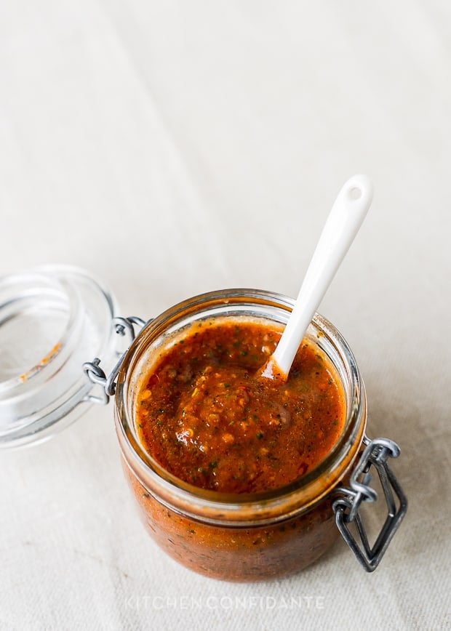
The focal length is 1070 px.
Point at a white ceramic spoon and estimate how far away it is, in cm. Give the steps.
Location: (321, 270)
Edge pixels: (272, 377), (365, 175)
Apparent size = sqrt((365 - 272)^2 + (377 - 175)^2) = 222 px
Actual size: about 7.6 cm
Distance = focal length * actual size / apparent size = 1070 * 7.6 / 222 = 36.6 cm
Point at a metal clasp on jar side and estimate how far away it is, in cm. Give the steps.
Location: (370, 495)
Edge pixels: (361, 565), (379, 438)
Apparent size = sqrt((379 - 361)^2 + (565 - 438)^2) = 128 px
Actual size: about 4.5 cm
Distance = focal length * actual size / apparent size = 1070 * 4.5 / 128 = 37.6 cm
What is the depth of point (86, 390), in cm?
46.0
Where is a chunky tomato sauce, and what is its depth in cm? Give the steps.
Location: (237, 408)
Edge pixels: (137, 400), (343, 419)
Apparent size = sqrt((343 - 137)^2 + (419 - 400)^2) = 207 px
Actual size: about 7.5 cm
Distance = focal length * actual size / apparent size = 1070 * 7.5 / 207 = 38.8 cm
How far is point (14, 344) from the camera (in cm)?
50.0
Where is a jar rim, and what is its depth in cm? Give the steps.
Location: (260, 500)
Edge pixels: (118, 378), (360, 443)
Apparent size = sqrt((360 - 118)^2 + (443 - 378)^2) = 251 px
Actual size: about 8.8 cm
Distance = focal length * actual size / apparent size = 1070 * 8.8 / 251 = 37.5 cm
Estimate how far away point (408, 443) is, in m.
0.450
